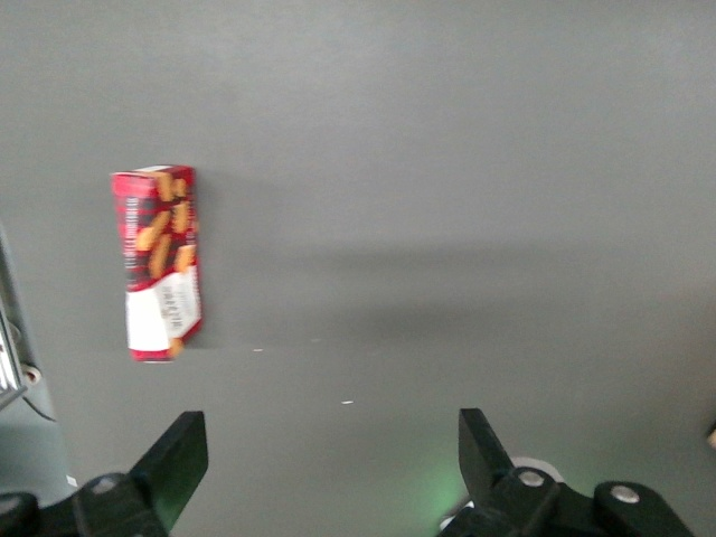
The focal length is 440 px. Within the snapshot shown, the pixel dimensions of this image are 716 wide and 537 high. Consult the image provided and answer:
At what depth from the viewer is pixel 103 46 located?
0.478 metres

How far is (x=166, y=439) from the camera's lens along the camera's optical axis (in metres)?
0.126

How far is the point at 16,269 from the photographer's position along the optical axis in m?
0.558

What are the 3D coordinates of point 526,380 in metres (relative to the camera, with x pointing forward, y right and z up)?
(0.622, 0.238, -0.153)

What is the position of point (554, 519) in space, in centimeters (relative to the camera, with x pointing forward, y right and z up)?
(9.6, 4.3, -5.5)

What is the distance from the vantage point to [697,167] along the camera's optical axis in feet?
1.739

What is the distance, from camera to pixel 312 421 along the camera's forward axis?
638mm

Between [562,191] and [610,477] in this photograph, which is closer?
[562,191]

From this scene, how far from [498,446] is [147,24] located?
55.1 centimetres

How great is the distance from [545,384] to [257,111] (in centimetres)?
53.4

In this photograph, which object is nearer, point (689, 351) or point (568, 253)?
point (568, 253)

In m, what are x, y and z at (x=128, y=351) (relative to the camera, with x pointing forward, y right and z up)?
(0.599, -0.323, -0.107)

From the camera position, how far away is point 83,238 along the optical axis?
547mm

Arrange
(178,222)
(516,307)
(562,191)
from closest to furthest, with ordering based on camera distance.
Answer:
(178,222), (562,191), (516,307)

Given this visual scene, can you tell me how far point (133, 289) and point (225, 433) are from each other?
0.965ft

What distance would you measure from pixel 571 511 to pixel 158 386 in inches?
24.71

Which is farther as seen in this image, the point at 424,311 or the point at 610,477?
the point at 610,477

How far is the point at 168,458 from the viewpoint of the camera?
0.119 meters

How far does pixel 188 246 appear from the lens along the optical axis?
1.746ft

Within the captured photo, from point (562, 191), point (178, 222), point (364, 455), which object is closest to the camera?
point (178, 222)

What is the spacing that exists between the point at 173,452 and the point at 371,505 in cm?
65.4

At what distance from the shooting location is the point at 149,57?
0.483m

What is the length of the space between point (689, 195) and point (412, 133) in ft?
1.179
